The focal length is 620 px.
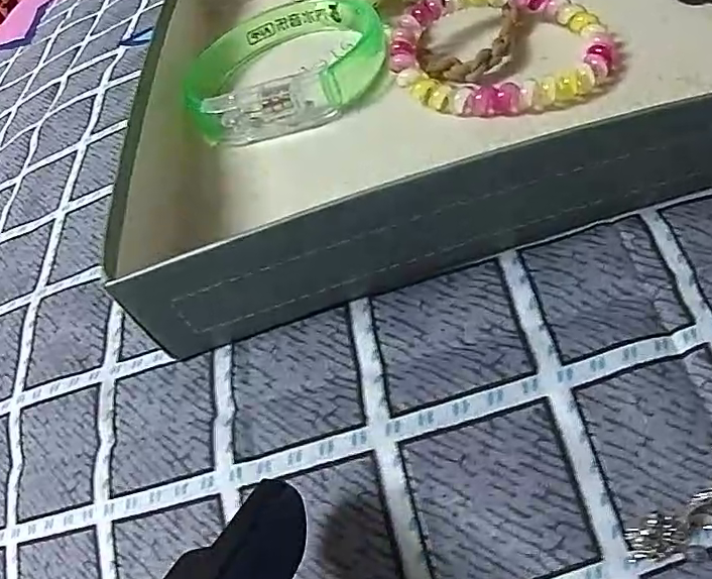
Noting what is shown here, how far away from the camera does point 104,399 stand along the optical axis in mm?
167

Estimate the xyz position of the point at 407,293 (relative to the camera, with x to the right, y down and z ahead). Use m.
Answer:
(0.013, 0.001, 0.155)

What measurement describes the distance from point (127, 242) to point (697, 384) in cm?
14.2

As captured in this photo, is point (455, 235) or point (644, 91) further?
point (644, 91)

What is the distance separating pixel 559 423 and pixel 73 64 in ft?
1.10

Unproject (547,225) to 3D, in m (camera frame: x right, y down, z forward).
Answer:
(0.046, -0.016, 0.147)

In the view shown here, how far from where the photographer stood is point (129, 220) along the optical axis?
16.0 cm

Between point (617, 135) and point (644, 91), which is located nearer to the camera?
point (617, 135)

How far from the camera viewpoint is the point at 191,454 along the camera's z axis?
0.15m

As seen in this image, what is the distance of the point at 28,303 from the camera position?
0.670 ft

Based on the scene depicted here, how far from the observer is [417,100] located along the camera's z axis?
19.4 cm

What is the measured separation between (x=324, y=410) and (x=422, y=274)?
4.1 cm

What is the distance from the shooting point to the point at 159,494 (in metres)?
0.14

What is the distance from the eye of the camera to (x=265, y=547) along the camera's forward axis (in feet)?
0.33

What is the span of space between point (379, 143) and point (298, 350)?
7.1 centimetres

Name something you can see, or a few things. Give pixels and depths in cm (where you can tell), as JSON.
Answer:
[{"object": "silver chain", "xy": [695, 506]}, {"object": "pink-yellow bead bracelet", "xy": [508, 47]}, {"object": "grey tray", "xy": [549, 224], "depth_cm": 14.7}, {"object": "green bangle", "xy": [286, 68]}]

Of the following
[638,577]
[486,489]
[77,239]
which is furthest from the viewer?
[77,239]

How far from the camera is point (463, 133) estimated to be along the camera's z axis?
0.590ft
